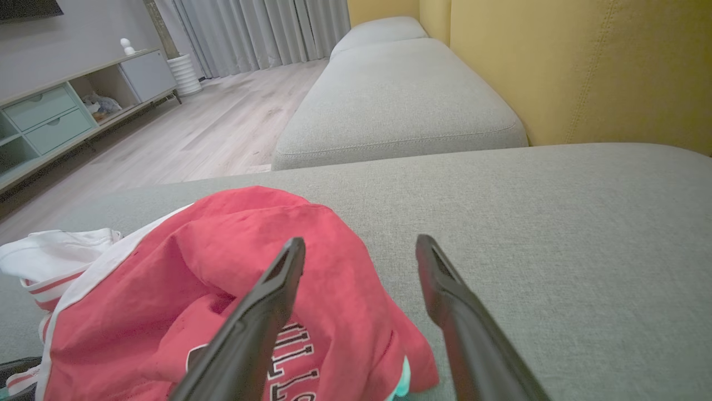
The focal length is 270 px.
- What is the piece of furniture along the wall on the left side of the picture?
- A low cabinet with drawers
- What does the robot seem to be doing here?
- Picking up clothing from a sofa
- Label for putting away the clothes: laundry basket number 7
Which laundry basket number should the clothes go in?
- The clothes should go in laundry basket number 7.
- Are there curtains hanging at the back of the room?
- Yes, grey curtains.
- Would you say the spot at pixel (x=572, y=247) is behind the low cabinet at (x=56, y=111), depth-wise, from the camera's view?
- nope
